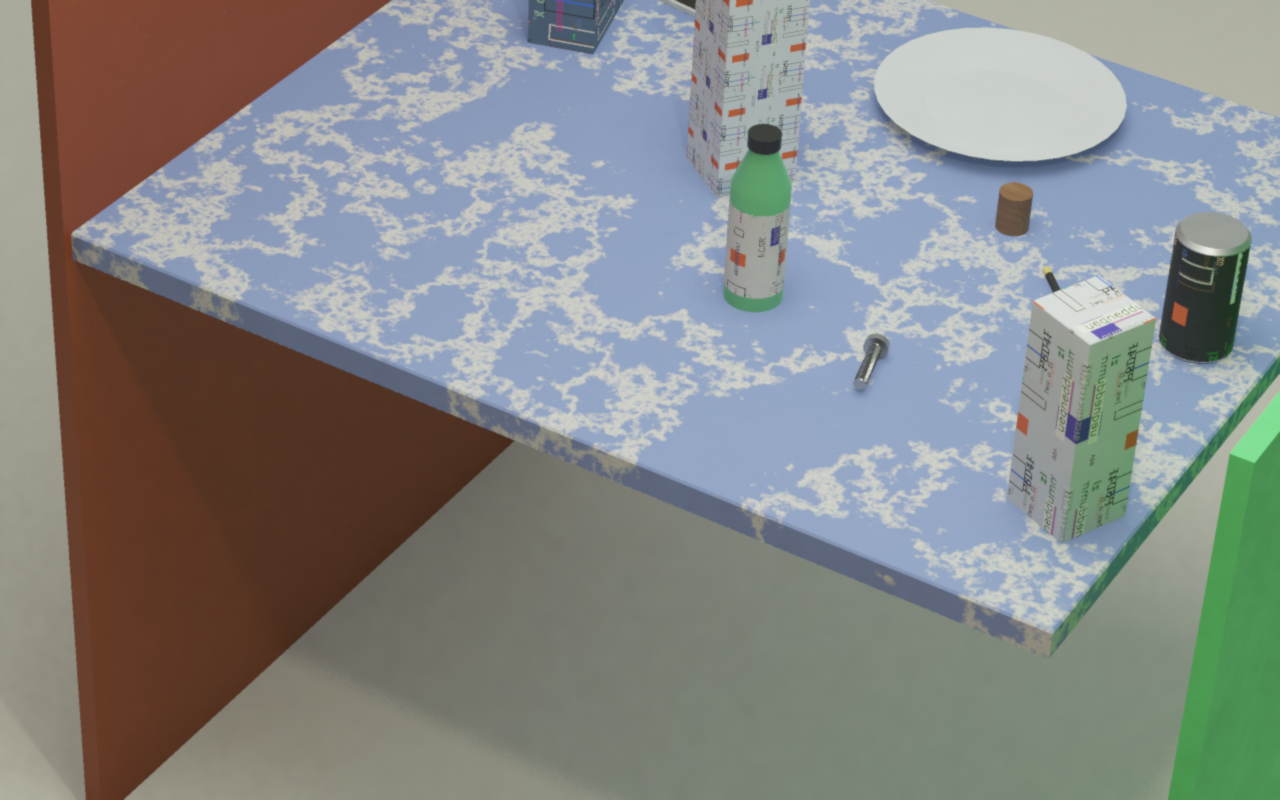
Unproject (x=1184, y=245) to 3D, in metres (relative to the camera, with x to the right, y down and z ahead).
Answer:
(0.469, -0.133, 3.058)

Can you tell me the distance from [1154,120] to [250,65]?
87.4 centimetres

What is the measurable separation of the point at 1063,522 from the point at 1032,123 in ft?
2.107

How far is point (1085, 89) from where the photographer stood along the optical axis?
3.461 metres

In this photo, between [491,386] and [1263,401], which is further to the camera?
[1263,401]

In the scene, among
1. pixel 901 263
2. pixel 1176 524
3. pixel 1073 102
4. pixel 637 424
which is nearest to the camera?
pixel 637 424

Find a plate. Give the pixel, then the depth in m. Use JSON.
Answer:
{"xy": [1000, 94], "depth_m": 3.461}

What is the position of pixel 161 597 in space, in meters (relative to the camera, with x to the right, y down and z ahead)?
(-0.482, 0.199, 3.576)

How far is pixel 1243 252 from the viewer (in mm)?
3055

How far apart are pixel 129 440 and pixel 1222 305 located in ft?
3.480

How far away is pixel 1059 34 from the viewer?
16.328ft

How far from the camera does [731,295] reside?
3.154 meters

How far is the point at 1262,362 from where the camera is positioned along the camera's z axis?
3.125 m

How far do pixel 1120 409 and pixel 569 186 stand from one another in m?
0.670

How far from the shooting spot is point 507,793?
145.07 inches

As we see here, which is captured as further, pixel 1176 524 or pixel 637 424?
pixel 1176 524

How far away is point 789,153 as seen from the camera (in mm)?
3302

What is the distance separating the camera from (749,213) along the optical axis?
309.3 cm

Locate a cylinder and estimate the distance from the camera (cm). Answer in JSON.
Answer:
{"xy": [1014, 209], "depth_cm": 325.1}
